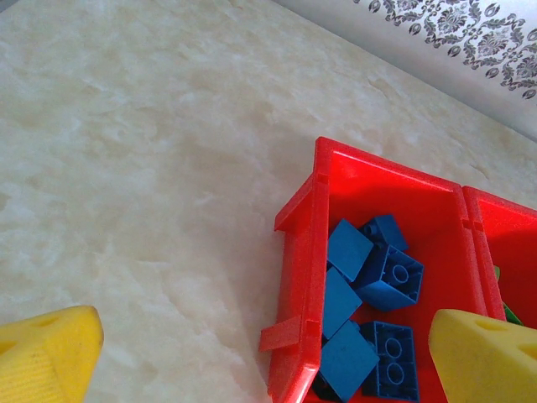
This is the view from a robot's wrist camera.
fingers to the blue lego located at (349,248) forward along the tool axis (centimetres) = 13.5
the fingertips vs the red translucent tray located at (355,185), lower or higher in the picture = lower
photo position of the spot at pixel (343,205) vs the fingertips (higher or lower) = higher
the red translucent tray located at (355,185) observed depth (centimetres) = 24.6
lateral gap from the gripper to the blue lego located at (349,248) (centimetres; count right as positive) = 6.2
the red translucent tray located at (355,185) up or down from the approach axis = down
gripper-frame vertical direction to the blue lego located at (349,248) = down
